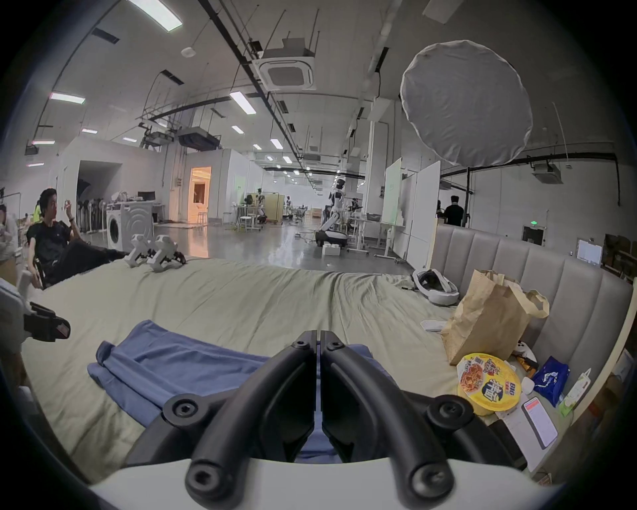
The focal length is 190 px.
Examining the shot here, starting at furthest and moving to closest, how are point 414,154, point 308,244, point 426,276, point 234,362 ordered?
point 414,154
point 308,244
point 426,276
point 234,362

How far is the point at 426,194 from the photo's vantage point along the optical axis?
2565 millimetres

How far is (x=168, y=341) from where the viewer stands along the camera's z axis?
13.25 inches

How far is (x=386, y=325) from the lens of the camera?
55.5 cm

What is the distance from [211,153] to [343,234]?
5919 mm

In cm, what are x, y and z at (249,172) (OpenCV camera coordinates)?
(-274.1, -333.5, 678.4)

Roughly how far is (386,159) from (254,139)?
197.62 inches

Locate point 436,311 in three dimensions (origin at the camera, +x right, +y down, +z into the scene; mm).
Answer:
(473, 224, 641)

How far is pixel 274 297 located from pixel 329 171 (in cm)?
693.4

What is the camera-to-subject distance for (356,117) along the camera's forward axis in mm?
5118

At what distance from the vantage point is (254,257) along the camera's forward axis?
3.07m

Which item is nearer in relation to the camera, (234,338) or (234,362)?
(234,362)

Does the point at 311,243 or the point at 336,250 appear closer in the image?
the point at 336,250

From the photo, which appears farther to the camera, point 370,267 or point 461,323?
point 370,267

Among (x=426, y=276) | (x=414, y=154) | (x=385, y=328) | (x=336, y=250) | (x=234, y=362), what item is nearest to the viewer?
(x=234, y=362)

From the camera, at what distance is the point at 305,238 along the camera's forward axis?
4856mm

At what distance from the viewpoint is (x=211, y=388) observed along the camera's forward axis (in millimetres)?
262

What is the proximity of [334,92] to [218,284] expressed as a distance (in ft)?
20.54

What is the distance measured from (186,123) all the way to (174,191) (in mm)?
2584

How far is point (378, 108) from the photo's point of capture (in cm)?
336.2

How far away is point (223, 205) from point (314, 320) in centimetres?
687.4

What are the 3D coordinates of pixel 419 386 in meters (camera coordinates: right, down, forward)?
(0.222, 0.288, 0.314)

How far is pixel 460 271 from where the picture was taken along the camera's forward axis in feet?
2.45
